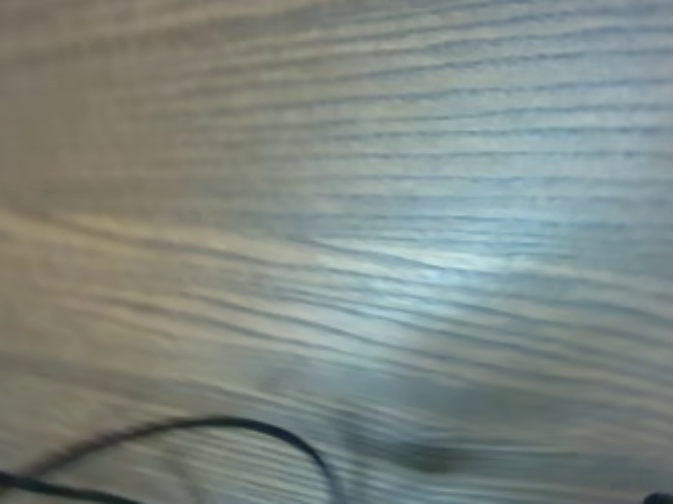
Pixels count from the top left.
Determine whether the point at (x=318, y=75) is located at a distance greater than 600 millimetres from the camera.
No
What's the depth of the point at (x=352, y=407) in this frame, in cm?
The depth of the point at (x=352, y=407) is 28.7 centimetres.
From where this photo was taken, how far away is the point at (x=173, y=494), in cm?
The z-distance from the camera to the point at (x=173, y=494) is 30.5 centimetres.
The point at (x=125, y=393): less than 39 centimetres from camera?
Yes
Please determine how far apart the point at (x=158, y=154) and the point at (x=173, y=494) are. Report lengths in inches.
Between the point at (x=158, y=154) and the point at (x=173, y=494), the distance is 6.2 inches.
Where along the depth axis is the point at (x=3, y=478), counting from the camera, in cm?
Seen from the camera, the point at (x=3, y=478) lies at a depth of 32.7 centimetres.
